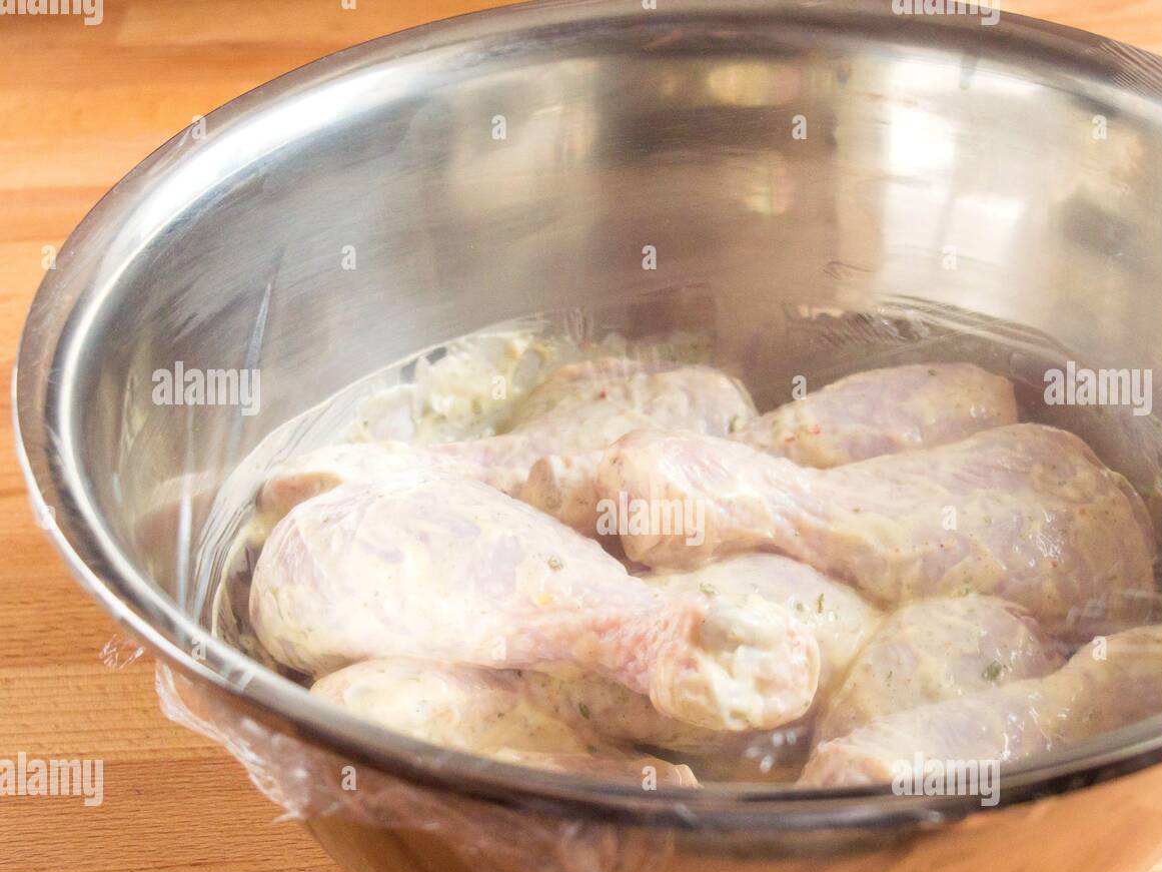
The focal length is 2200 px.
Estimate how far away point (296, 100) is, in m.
0.511
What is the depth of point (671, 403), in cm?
54.4
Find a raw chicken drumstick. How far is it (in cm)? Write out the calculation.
Pixel: (510, 605)
Edges: (264, 550), (815, 671)
Span in pixels = √((815 - 264)² + (671 - 550)²) = 564 px
Actual span ≈ 12.0 cm
Distance = focal length × actual span / span in pixels = 2200 × 12.0 / 564 = 46.8 cm
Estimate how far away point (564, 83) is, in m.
0.539
